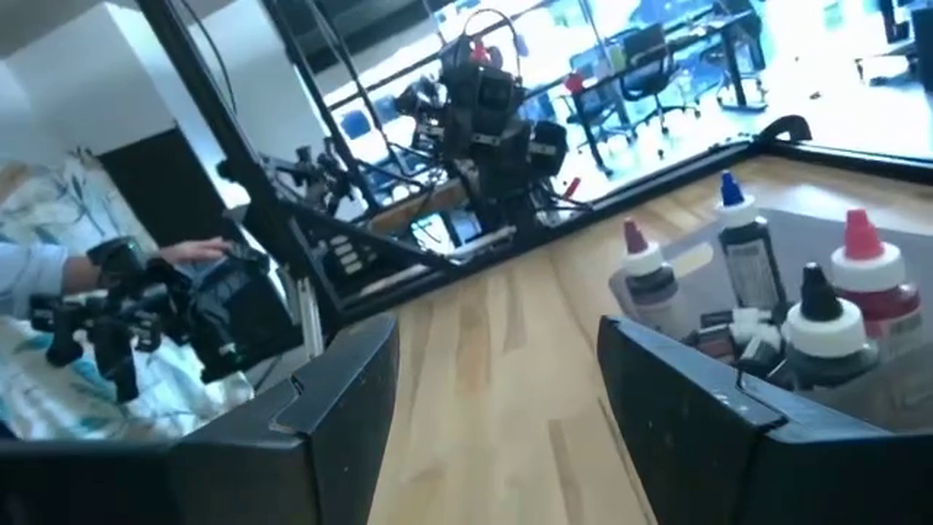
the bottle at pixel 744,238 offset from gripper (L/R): 20.0 centimeters right
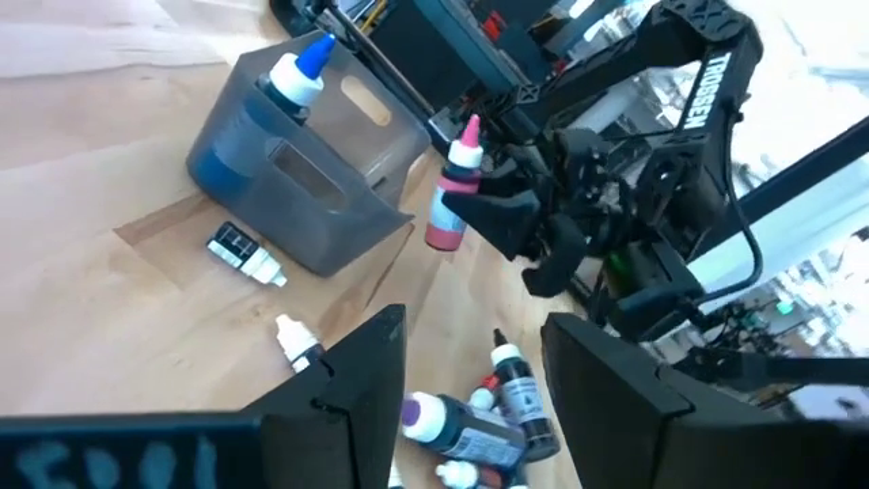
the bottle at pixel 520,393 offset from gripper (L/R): 4.4 centimeters right
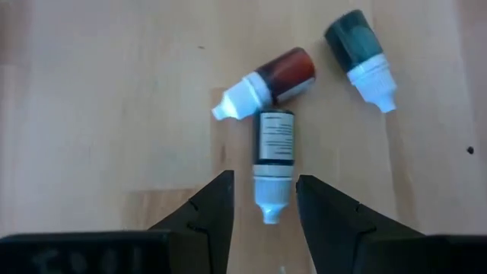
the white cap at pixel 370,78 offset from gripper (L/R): 4.5 centimeters right
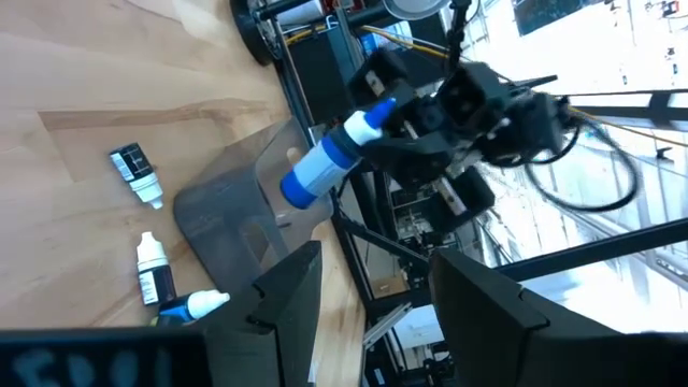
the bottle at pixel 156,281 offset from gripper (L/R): 11.4 centimeters left
